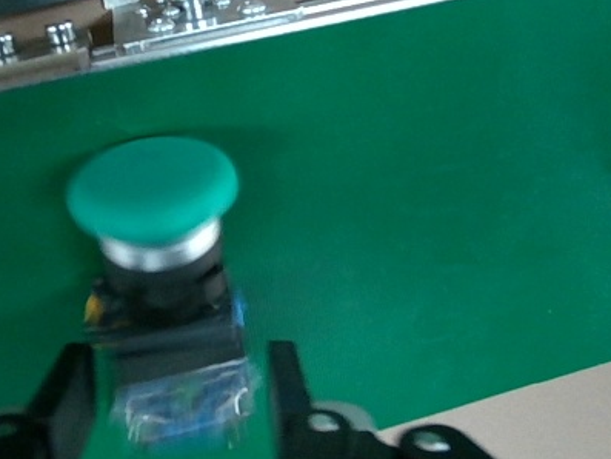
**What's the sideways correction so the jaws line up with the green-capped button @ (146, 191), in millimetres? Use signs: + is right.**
-7

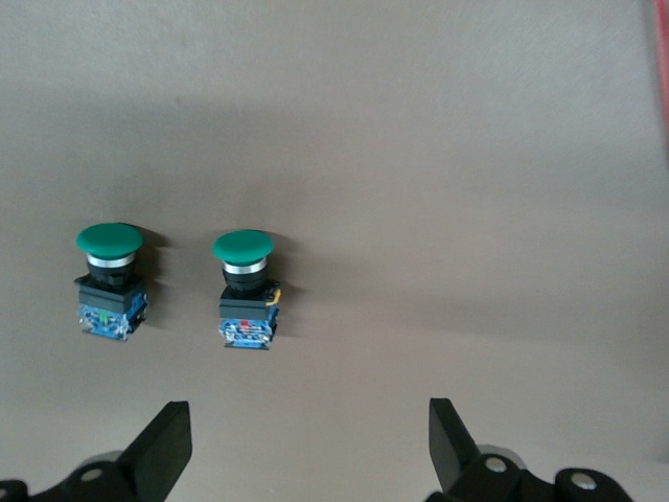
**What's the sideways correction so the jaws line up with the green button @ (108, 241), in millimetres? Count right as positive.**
-140

